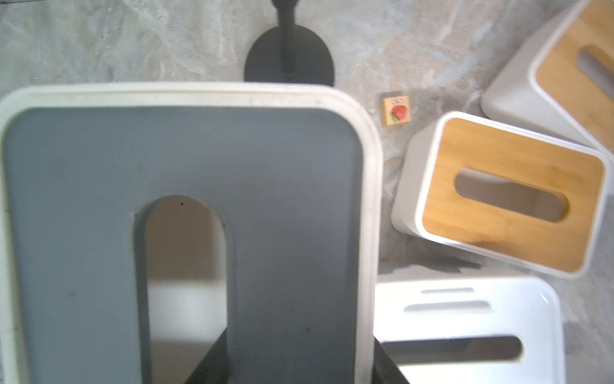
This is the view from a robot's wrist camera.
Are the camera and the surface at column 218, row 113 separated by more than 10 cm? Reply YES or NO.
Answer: NO
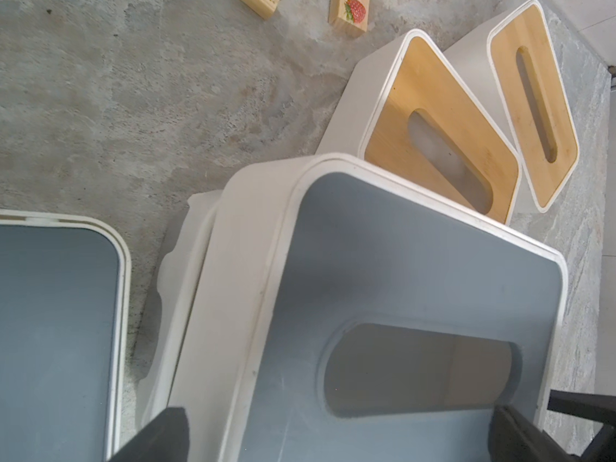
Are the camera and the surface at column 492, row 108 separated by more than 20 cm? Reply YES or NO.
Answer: YES
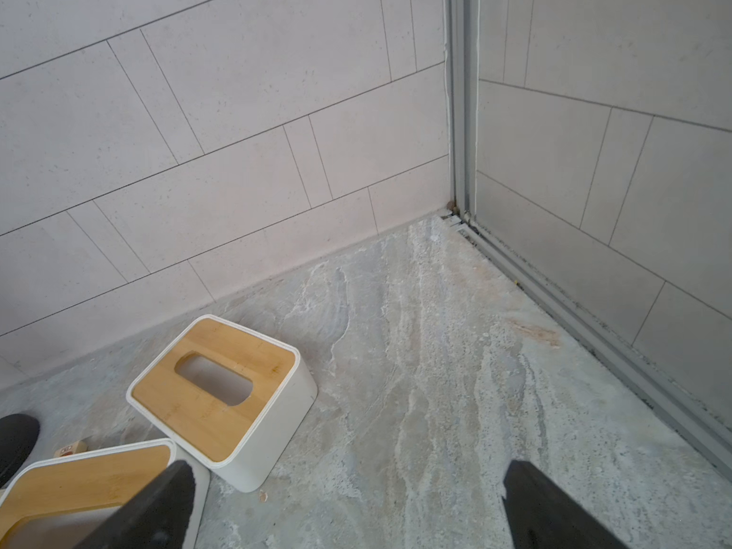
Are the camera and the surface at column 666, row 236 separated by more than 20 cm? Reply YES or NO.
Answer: YES
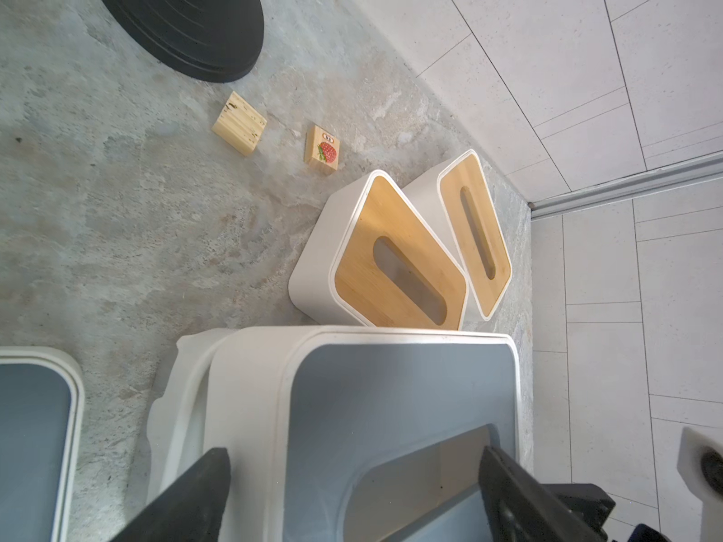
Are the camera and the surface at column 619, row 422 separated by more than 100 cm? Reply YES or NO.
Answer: NO
